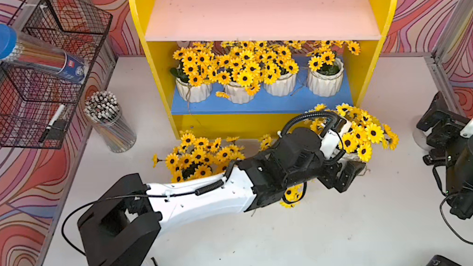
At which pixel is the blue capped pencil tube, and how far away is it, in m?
(1, 41), 0.634 m
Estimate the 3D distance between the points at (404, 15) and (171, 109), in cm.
81.9
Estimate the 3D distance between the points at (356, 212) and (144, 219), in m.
0.590
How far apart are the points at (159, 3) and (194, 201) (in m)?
0.470
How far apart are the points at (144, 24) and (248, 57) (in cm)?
24.5
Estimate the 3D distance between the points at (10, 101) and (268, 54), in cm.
56.8
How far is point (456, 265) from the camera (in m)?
0.663
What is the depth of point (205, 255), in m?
0.825
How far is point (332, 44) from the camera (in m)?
0.826
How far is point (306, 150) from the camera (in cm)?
58.5
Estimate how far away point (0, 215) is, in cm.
73.7
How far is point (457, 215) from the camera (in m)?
0.508
